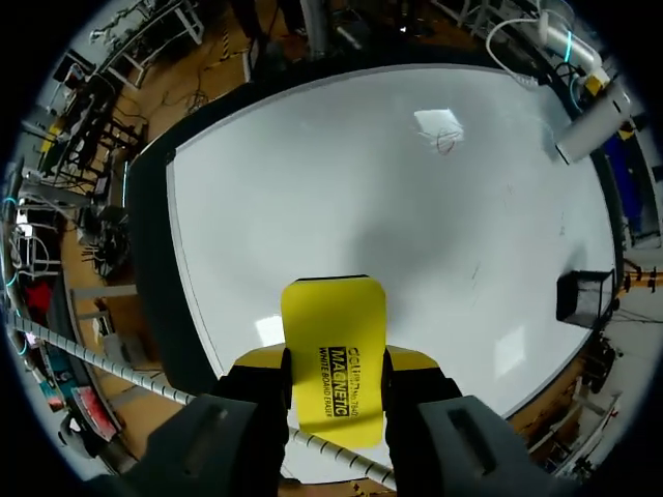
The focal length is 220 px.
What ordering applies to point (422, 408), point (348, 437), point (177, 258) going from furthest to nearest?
point (177, 258) > point (348, 437) > point (422, 408)

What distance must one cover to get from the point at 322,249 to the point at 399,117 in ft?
0.631

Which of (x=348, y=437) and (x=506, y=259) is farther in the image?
(x=506, y=259)

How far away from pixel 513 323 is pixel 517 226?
0.130 m

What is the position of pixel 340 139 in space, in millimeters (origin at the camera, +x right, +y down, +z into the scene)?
(4, -134, 233)

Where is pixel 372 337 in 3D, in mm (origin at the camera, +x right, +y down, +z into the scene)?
(16, 37, 91)

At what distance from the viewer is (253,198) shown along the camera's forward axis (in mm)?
235

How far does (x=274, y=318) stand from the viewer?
0.227m

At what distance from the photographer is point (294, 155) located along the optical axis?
0.770ft

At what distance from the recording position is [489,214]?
218mm

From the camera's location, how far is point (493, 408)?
7.95 inches

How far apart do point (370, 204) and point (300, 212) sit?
0.246ft

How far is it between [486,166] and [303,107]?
0.254m

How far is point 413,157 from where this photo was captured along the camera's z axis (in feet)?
0.744

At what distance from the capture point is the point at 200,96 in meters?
1.082

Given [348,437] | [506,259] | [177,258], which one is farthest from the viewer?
[177,258]

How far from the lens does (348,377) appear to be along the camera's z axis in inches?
3.54

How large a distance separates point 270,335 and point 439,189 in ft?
0.833

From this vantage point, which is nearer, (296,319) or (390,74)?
(296,319)

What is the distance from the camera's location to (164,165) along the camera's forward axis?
0.817 feet

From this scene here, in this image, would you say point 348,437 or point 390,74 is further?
point 390,74

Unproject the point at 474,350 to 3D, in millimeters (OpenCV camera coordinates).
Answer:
(171, 120, 211)

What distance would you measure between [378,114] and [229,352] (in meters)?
0.352
